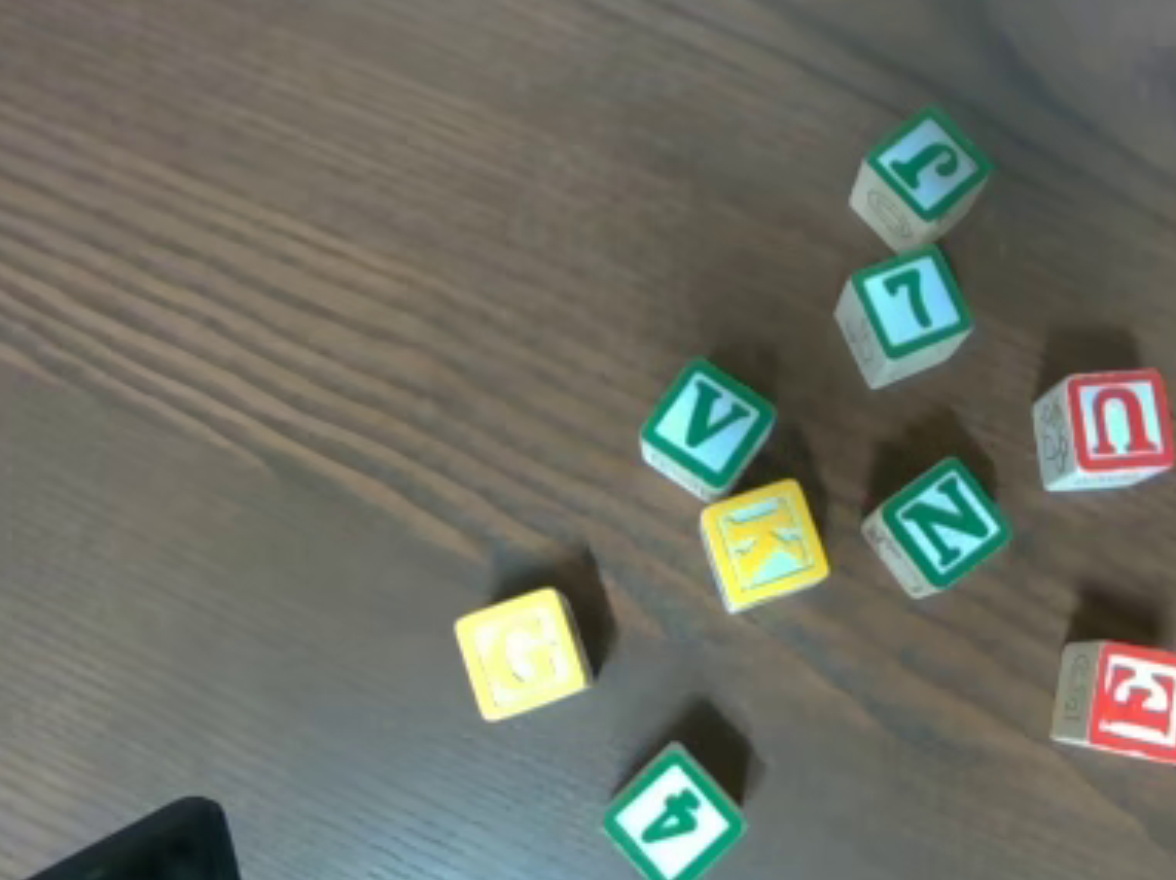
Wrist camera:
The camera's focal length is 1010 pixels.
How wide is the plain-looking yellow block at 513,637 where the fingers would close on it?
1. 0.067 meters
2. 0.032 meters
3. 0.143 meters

2. 0.032 meters

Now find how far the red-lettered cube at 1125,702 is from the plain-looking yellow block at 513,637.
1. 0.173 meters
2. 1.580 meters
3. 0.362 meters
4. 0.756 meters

1. 0.173 meters

